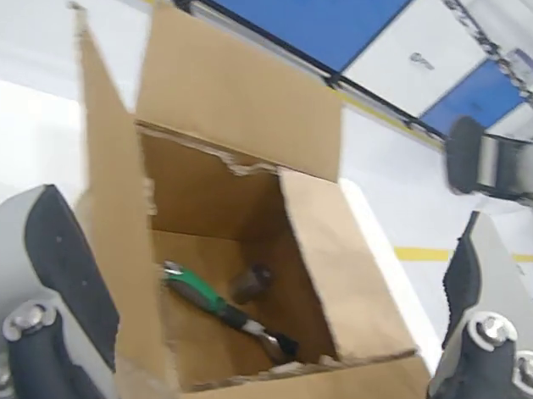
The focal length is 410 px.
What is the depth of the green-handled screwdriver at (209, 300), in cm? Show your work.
Actual span ≈ 19.1 cm
Endpoints: (162, 269), (295, 357)
Span in pixels = √((295 − 162)² + (357 − 269)²) = 159 px
Distance from the camera = focal length × actual span ÷ span in pixels = 410 × 19.1 ÷ 159 = 49.3 cm
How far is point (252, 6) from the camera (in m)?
2.583
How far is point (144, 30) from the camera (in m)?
2.036
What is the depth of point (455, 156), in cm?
29.3
